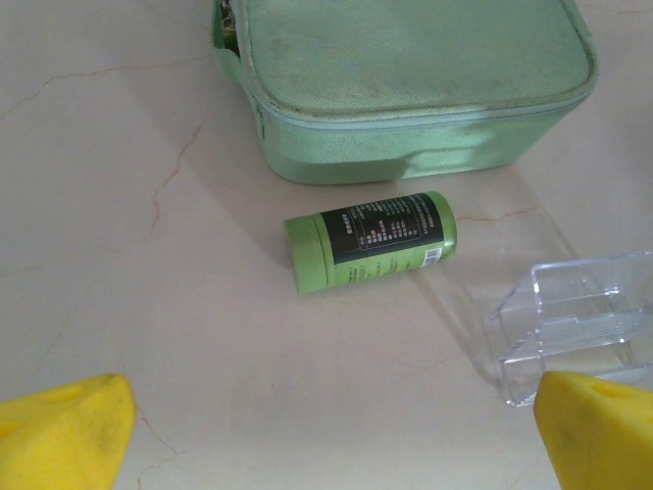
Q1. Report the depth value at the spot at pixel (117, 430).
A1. That's 8.9 cm.

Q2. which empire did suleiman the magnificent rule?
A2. the ottoman empire

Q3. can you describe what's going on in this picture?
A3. a green cylindrical container with a dark printed label is lying on its side on a pale surface with thin reddish vein lines. behind it is a mint-green fabric case with a zip, and a clear plastic holder sits off to the right. two yellow gripper fingers poke in from the bottom corners.

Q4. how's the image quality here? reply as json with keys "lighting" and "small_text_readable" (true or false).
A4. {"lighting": "soft and a bit dim, with faint shadows", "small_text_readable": false}

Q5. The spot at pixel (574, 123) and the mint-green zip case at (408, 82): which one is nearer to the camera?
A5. The closer one is the mint-green zip case at (408, 82).

